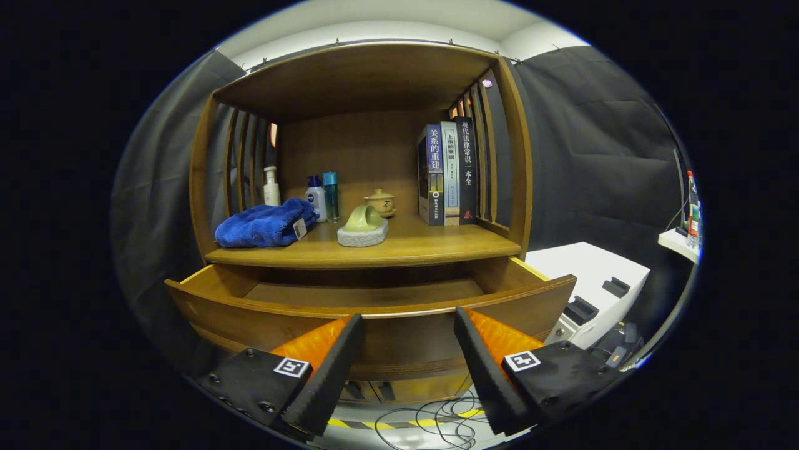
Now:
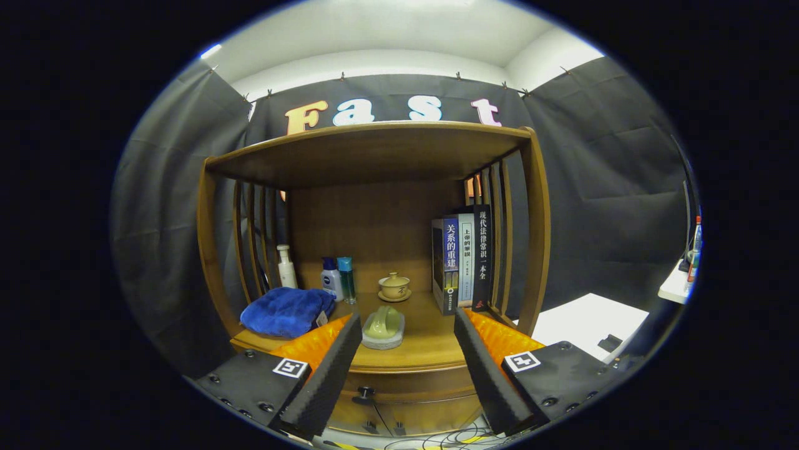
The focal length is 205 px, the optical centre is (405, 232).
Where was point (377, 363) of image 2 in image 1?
[356, 259]
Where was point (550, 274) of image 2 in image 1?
[541, 223]
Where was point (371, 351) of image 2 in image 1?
[349, 249]
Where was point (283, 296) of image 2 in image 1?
[264, 210]
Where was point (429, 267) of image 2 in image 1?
[415, 185]
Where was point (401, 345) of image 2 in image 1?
[382, 242]
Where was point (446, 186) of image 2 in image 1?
[432, 114]
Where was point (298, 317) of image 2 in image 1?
[274, 217]
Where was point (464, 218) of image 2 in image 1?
[447, 125]
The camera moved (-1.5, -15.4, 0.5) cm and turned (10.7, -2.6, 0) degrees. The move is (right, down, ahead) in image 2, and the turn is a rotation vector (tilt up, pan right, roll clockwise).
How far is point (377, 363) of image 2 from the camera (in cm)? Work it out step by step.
Same point in image 1: (356, 259)
Lens distortion: too large to triangulate
Estimated depth ≈ 26.7 cm
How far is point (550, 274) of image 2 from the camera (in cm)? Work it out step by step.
Same point in image 1: (541, 223)
Lens distortion: too large to triangulate
Estimated depth ≈ 90.6 cm
